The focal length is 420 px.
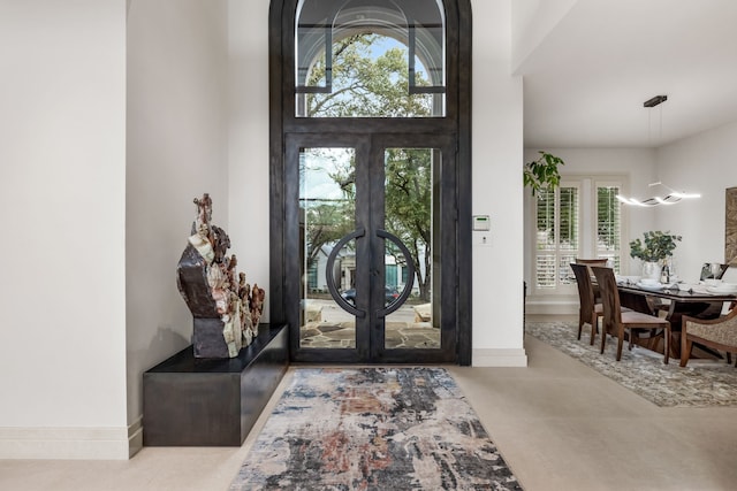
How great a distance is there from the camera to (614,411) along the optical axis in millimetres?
2918

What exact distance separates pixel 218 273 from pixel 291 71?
7.51ft

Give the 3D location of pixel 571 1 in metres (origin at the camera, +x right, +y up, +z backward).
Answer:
(1.37, 1.65, -2.86)

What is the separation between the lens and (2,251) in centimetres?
227

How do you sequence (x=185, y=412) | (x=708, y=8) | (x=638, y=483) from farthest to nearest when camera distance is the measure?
(x=708, y=8), (x=185, y=412), (x=638, y=483)

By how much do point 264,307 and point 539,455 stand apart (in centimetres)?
268

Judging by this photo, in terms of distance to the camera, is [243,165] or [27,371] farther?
[243,165]

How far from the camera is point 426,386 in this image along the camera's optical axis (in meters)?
3.36

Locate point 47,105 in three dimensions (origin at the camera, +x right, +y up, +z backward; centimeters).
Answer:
(-172, 75, -227)

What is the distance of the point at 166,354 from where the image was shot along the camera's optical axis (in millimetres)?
2734

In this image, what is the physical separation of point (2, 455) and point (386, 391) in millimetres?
2309

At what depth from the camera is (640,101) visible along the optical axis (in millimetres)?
4973

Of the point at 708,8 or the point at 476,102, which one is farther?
the point at 476,102

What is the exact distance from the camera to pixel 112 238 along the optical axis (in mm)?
2271

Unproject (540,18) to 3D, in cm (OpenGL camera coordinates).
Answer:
(136, 180, -335)

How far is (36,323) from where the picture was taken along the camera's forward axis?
2.27 meters

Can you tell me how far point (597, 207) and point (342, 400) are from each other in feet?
20.1

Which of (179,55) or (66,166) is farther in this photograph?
(179,55)

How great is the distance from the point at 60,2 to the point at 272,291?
259 cm

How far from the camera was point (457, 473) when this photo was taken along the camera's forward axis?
6.87 feet

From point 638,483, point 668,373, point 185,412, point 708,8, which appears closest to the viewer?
point 638,483

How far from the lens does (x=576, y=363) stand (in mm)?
4062

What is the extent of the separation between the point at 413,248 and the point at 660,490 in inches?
100
